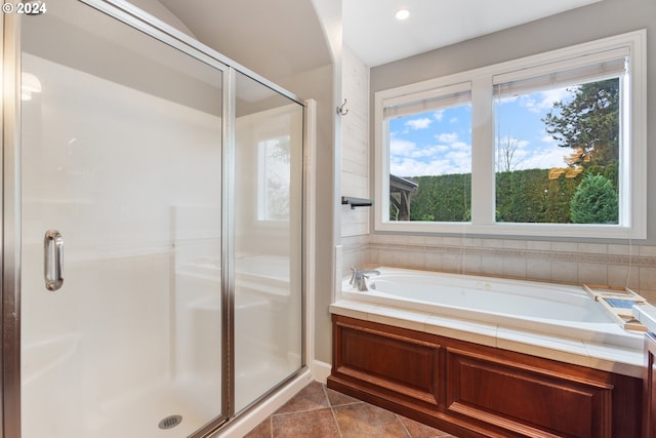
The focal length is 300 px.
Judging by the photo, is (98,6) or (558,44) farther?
(558,44)

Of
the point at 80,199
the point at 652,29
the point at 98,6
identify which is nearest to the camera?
the point at 98,6

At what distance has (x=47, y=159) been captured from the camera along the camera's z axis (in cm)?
133

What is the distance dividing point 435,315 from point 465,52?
2.38m

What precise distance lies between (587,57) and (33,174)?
356cm

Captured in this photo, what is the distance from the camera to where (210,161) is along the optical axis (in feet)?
5.88

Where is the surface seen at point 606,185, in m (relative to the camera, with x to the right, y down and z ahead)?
(2.13, -0.26, 2.31)

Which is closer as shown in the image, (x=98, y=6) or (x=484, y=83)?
(x=98, y=6)

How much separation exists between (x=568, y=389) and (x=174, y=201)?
235cm

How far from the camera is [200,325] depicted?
76.1 inches

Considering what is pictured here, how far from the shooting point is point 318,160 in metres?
2.16

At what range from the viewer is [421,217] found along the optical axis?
3.07 metres

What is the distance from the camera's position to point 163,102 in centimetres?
198

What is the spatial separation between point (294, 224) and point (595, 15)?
9.00ft

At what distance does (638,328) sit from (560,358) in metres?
0.45

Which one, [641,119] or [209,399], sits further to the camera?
[641,119]

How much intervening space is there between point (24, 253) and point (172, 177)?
0.86m

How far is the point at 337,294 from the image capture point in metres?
2.16

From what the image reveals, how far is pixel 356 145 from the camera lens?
302 centimetres

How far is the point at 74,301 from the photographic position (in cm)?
160

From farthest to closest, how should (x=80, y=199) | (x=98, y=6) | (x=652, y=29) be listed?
(x=652, y=29), (x=80, y=199), (x=98, y=6)

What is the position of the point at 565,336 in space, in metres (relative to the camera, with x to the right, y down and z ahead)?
(1.18, 0.59, 1.51)

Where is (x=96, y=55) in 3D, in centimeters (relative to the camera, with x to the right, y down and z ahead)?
(-121, -86, 159)
